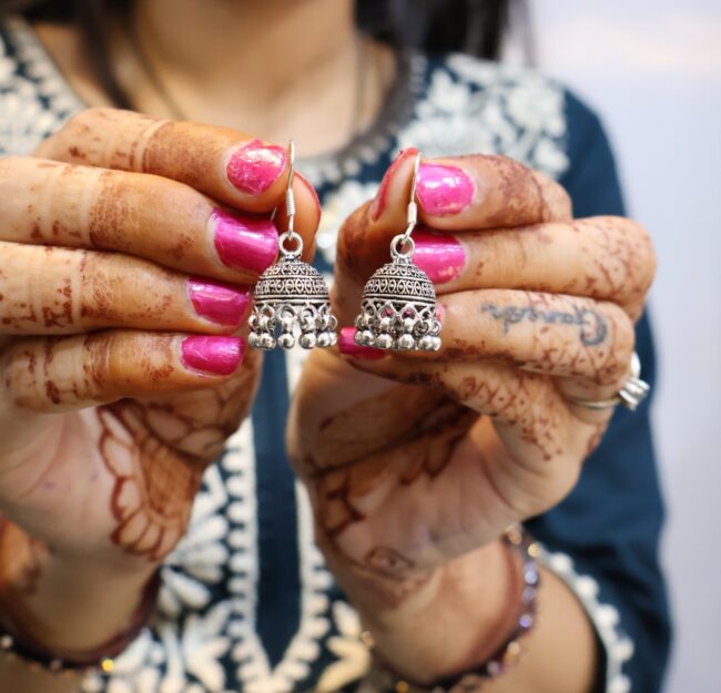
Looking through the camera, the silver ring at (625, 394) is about 28.7 centimetres away.
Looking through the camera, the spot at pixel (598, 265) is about 26.6 centimetres away.
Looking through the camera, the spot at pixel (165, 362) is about 25.4 centimetres away.
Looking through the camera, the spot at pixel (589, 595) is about 37.6 centimetres away.
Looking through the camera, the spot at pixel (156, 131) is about 25.6 centimetres away.
